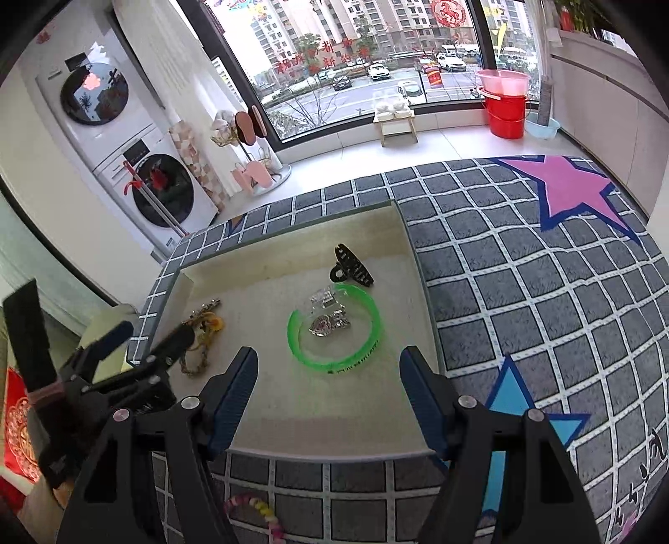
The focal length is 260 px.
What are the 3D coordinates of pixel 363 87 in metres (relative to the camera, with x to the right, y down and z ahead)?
(0.256, -1.393, 1.399)

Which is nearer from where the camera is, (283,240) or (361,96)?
(283,240)

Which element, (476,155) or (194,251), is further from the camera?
(476,155)

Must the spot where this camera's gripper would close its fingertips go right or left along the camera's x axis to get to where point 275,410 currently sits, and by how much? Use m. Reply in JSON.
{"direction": "left", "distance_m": 0.041}

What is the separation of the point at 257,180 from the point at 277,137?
1.471 feet

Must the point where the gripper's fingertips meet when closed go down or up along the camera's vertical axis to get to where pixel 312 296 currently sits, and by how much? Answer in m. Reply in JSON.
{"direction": "up", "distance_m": 0.027}

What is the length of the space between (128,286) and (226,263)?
85.0 centimetres

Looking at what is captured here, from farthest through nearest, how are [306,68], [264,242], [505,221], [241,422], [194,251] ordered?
1. [306,68]
2. [194,251]
3. [264,242]
4. [505,221]
5. [241,422]

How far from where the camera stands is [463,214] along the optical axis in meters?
0.23

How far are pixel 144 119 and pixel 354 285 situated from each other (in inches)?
69.53

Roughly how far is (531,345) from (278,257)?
0.26 m

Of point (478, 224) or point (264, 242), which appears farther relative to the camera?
point (264, 242)

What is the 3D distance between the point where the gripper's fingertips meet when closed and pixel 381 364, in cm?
6.2

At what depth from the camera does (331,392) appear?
17.5 centimetres

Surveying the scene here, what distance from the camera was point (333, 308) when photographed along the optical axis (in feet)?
0.68

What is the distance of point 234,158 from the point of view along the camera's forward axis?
1.61m

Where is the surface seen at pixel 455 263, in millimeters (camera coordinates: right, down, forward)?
(111, -19, 204)

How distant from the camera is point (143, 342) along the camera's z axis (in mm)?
302

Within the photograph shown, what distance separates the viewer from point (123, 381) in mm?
116

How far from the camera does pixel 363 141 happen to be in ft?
5.43

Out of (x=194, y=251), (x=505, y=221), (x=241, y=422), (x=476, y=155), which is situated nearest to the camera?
(x=241, y=422)

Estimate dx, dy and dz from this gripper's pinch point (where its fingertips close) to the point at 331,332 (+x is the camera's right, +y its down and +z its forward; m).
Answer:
(0.002, 0.001, 0.074)

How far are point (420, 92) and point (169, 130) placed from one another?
1753mm

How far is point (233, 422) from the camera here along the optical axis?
2.98 inches

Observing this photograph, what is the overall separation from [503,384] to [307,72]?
1.98 meters

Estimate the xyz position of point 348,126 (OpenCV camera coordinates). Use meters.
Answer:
(0.154, -1.144, 1.589)

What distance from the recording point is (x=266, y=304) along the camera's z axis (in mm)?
250
